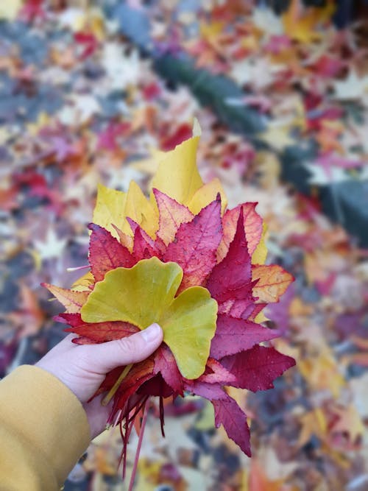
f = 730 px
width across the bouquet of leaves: 16.9 cm
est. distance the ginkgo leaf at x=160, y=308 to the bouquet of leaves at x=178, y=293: 1.7 cm
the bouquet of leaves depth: 52.4 cm
